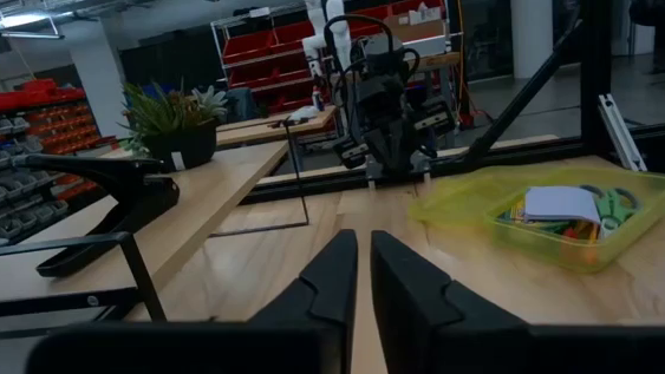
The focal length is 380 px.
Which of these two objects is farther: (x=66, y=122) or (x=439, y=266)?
(x=66, y=122)

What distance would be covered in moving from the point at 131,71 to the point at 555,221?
5.04 meters

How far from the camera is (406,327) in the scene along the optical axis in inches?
2.94

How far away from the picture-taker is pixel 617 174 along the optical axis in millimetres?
525

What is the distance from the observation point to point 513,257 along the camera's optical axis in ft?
1.41

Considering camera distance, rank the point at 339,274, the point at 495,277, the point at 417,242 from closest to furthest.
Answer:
the point at 339,274
the point at 495,277
the point at 417,242

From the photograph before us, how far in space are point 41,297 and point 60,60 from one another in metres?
5.34

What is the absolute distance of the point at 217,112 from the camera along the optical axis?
0.54 m

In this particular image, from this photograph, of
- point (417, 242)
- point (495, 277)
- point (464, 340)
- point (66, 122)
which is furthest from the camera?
point (66, 122)

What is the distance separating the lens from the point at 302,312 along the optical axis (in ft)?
0.20

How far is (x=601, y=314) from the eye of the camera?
32.3cm

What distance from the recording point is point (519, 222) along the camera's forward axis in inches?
17.67

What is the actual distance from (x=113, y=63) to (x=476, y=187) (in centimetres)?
496.0

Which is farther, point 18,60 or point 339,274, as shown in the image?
point 18,60

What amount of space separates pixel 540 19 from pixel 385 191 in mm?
4637

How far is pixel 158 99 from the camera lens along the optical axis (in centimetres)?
49.3

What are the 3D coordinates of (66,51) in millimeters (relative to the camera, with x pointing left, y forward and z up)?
(3083, 4407, 1576)

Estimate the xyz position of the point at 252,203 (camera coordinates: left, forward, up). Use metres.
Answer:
(0.168, 0.802, -0.035)

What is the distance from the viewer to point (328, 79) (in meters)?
2.47

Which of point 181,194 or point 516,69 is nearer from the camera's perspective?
point 181,194

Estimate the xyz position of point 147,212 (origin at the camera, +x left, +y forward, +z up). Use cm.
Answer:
(16.3, 33.7, -2.3)

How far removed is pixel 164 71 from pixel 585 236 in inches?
190.84

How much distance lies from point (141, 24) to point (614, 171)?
5.08 meters
